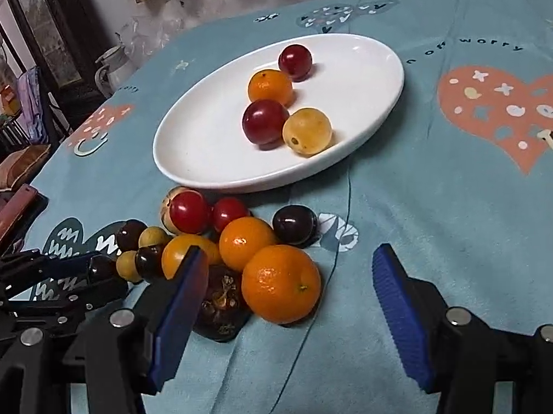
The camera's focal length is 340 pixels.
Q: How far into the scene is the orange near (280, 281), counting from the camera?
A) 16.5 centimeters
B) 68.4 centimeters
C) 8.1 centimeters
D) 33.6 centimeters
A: A) 16.5 centimeters
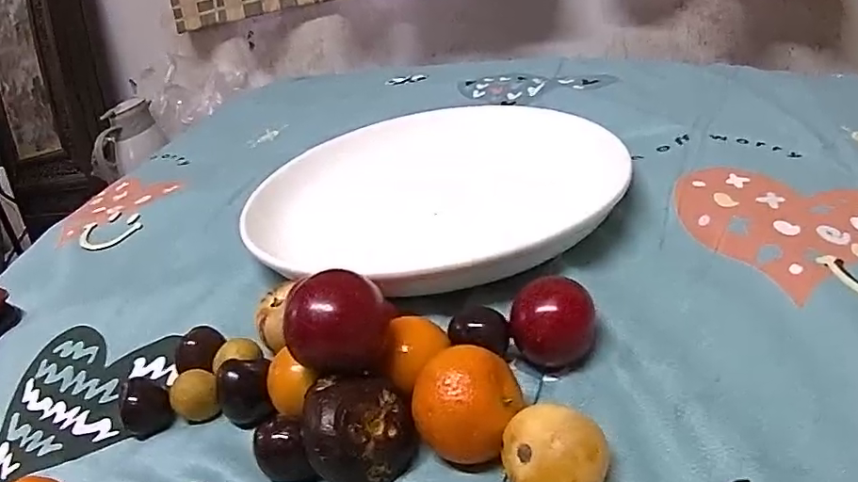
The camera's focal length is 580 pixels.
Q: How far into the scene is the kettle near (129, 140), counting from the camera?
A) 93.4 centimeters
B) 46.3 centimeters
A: A) 93.4 centimeters
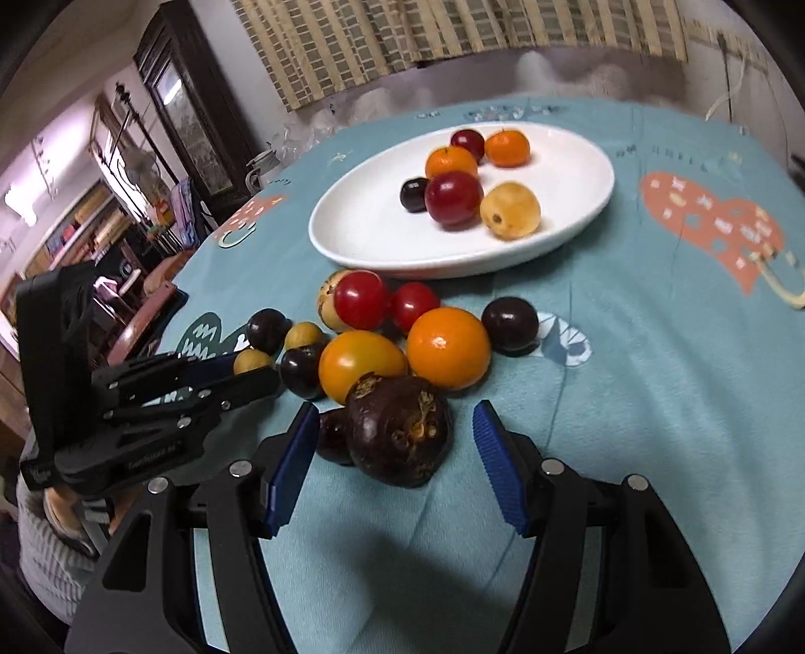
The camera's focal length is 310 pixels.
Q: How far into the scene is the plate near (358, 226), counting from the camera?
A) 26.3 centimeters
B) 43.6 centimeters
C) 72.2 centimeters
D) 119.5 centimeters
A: A) 26.3 centimeters
